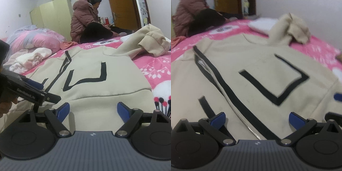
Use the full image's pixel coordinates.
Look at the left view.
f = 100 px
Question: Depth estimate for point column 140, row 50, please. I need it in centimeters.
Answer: 32.7

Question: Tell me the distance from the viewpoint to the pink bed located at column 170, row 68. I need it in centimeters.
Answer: 21.5

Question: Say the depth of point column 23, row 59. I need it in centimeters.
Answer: 65.0

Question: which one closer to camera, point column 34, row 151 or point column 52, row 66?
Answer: point column 34, row 151

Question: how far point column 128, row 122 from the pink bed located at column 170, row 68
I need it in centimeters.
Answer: 28.1

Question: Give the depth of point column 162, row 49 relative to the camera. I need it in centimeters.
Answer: 26.8

